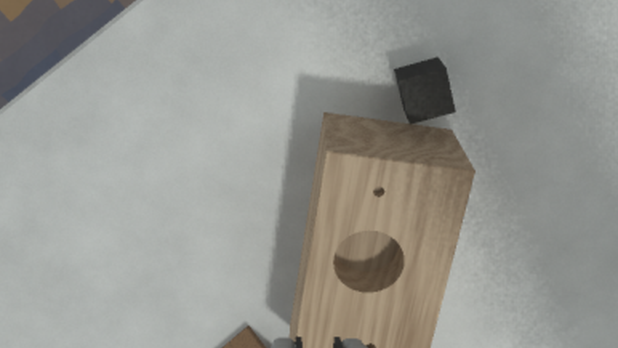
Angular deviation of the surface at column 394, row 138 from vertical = 0 degrees
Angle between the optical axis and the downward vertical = 23 degrees
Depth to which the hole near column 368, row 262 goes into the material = 2 centimeters
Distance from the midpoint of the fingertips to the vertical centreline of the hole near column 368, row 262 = 5 centimeters
